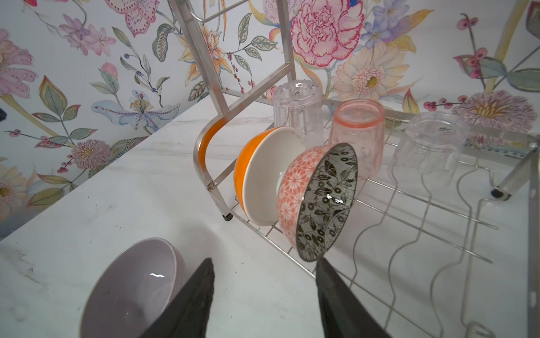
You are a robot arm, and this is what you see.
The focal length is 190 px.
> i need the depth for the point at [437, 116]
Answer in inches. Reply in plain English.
Its depth is about 7.9 in.
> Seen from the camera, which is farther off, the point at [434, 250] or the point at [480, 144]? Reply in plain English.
The point at [480, 144] is deeper.
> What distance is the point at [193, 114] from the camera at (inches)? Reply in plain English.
The depth is 24.3 in.
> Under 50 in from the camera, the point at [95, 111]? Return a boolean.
True
